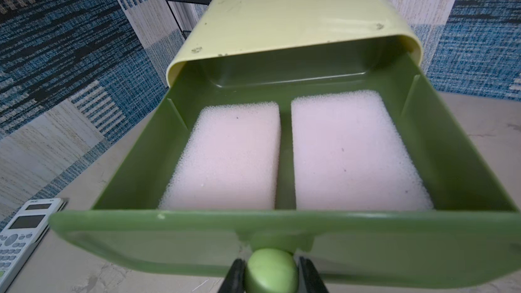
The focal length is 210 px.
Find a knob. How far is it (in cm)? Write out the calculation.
Location: (270, 282)
Endpoints: (245, 278), (297, 281)
Span in the image = √((297 - 245)² + (281 - 278)²) = 52 px
Physical span ≈ 2.1 cm
Depth = focal length × physical span / span in the image = 210 × 2.1 / 52 = 8.5 cm
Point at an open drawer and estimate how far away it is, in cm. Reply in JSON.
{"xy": [151, 151], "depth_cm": 15.4}
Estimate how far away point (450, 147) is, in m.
0.119
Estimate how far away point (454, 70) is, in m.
0.430
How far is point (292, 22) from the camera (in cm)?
17.9
